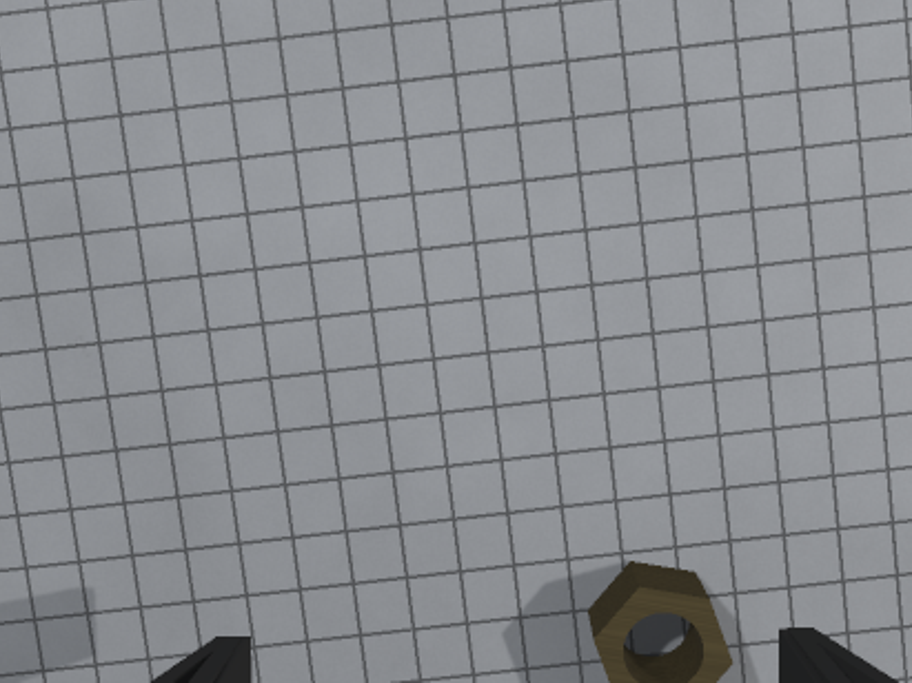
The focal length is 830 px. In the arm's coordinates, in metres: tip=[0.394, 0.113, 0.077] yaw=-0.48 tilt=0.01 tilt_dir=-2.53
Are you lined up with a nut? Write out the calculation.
Nut: pixel (646, 597)
Going straight down, the gripper lands at: (513, 478)
Error right in the image: about 0.028 m
Error up in the image: about -0.021 m
Image right, in the arm's axes = (cos(yaw), sin(yaw)) = (cos(-0.48), sin(-0.48)) = (0.887, -0.462)
Image up, in the arm's axes = (-sin(yaw), cos(yaw)) = (0.462, 0.887)
Move = error right * image right + error up * image up = 0.028 * (0.887, -0.462) + (-0.021) * (0.462, 0.887) = (0.015, -0.032) m
Goal = tip + move = (0.394, 0.113) + (0.015, -0.032) = (0.409, 0.081) m
Length of the move = sqrt(0.015^2 + (-0.032)^2) = 0.035 m
Lined up (within 0.02 m)? 0.035 >= 0.02, so no
